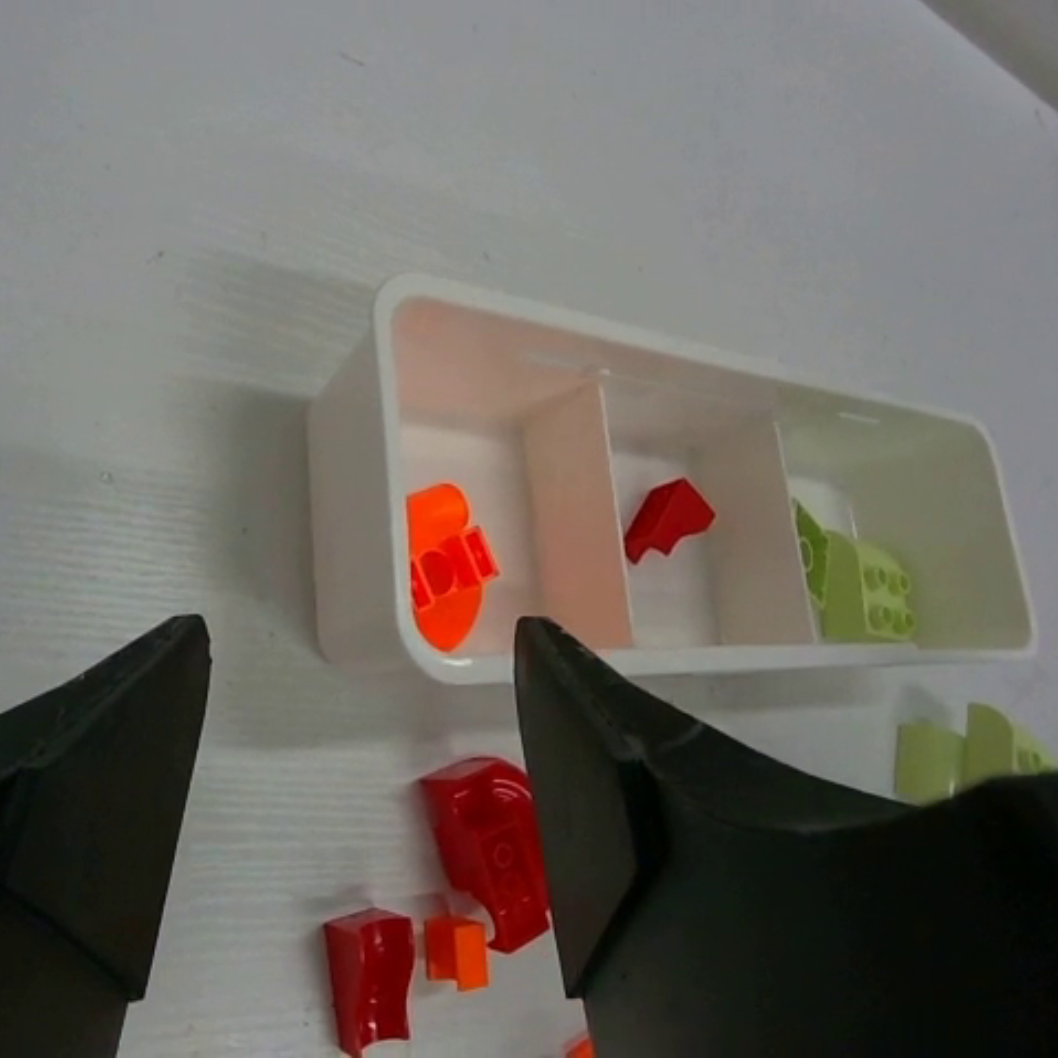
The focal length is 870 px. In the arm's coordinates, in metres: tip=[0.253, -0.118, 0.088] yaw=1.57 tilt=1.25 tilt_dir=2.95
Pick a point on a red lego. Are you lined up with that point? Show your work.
Red lego: at (369, 946)
Spot straight below the gripper: (212, 696)
Offset right in the image ≈ 0.040 m
Offset up in the image ≈ -0.061 m
Image right, in the arm's axes = (cos(yaw), sin(yaw)) = (cos(1.57), sin(1.57)) = (0.001, 1.000)
Image up, in the arm's axes = (-sin(yaw), cos(yaw)) = (-1.000, 0.001)
Move = offset right * image right + offset up * image up = 0.040 * (0.001, 1.000) + (-0.061) * (-1.000, 0.001) = (0.061, 0.040) m
Goal = tip + move = (0.253, -0.118) + (0.061, 0.040) = (0.314, -0.078) m
Distance to move = sqrt(0.061^2 + 0.040^2) = 0.073 m
Lined up (within 0.02 m)? 0.073 >= 0.02, so no
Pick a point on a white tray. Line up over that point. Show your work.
White tray: at (557, 411)
Spot straight below the gripper: (212, 696)
Offset right in the image ≈ 0.099 m
Offset up in the image ≈ 0.092 m
Image right, in the arm's axes = (cos(yaw), sin(yaw)) = (cos(1.57), sin(1.57)) = (0.001, 1.000)
Image up, in the arm's axes = (-sin(yaw), cos(yaw)) = (-1.000, 0.001)
Move = offset right * image right + offset up * image up = 0.099 * (0.001, 1.000) + 0.092 * (-1.000, 0.001) = (-0.092, 0.099) m
Goal = tip + move = (0.253, -0.118) + (-0.092, 0.099) = (0.161, -0.019) m
Distance to move = sqrt((-0.092)^2 + 0.099^2) = 0.135 m
Lined up to begin with (within 0.02 m)? 0.135 >= 0.02, so no
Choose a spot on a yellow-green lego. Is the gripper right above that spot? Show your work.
Yellow-green lego: at (866, 604)
Spot straight below the gripper: (212, 696)
Offset right in the image ≈ 0.265 m
Offset up in the image ≈ 0.050 m
Image right, in the arm's axes = (cos(yaw), sin(yaw)) = (cos(1.57), sin(1.57)) = (0.001, 1.000)
Image up, in the arm's axes = (-sin(yaw), cos(yaw)) = (-1.000, 0.001)
Move = offset right * image right + offset up * image up = 0.265 * (0.001, 1.000) + 0.050 * (-1.000, 0.001) = (-0.050, 0.265) m
Goal = tip + move = (0.253, -0.118) + (-0.050, 0.265) = (0.203, 0.147) m
Distance to move = sqrt((-0.050)^2 + 0.265^2) = 0.270 m
Lined up (within 0.02 m)? 0.270 >= 0.02, so no
